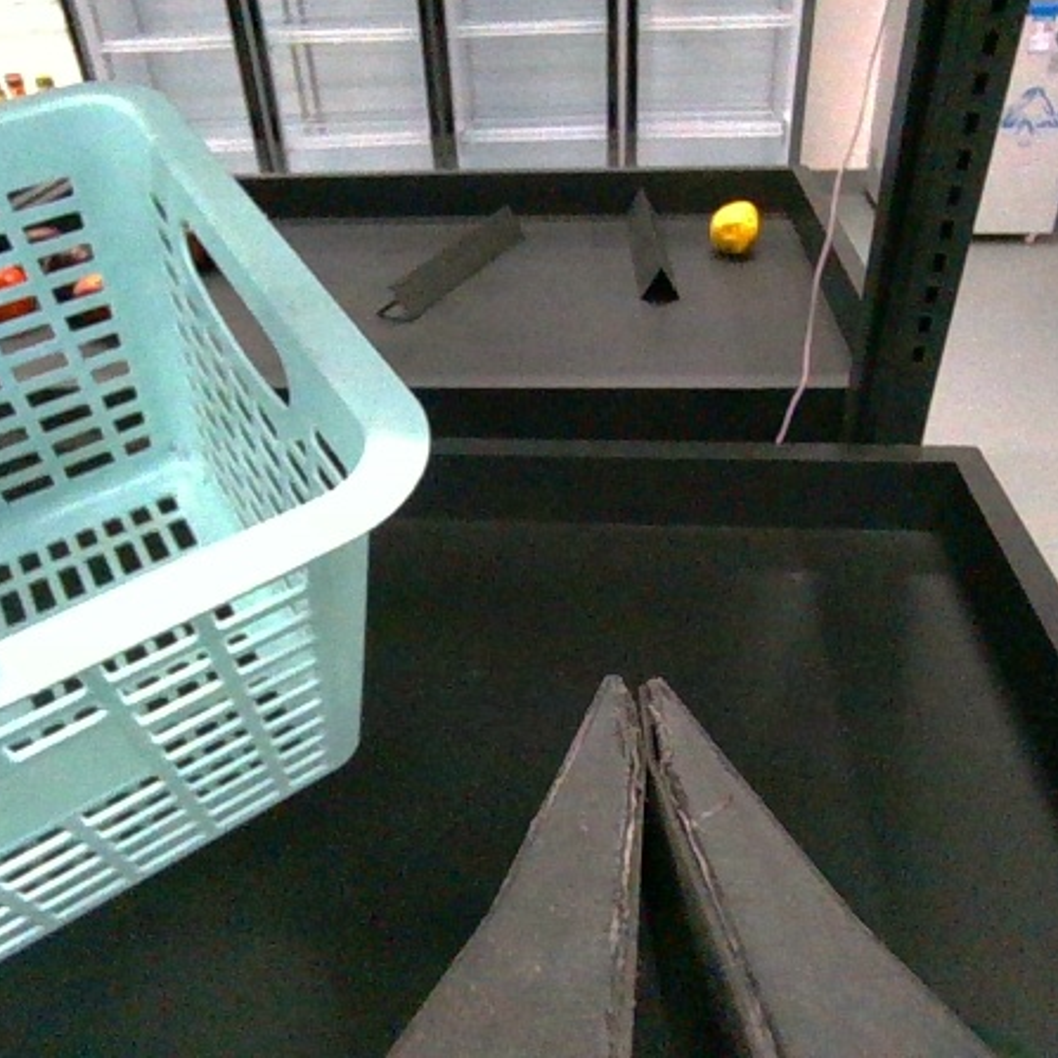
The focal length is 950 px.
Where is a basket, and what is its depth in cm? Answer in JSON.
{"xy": [155, 512], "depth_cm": 47.4}
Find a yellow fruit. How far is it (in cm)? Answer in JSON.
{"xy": [737, 228], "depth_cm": 129.7}
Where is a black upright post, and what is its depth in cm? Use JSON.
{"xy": [947, 157], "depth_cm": 65.0}
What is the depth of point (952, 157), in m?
0.650
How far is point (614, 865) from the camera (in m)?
0.071
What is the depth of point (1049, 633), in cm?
60.3
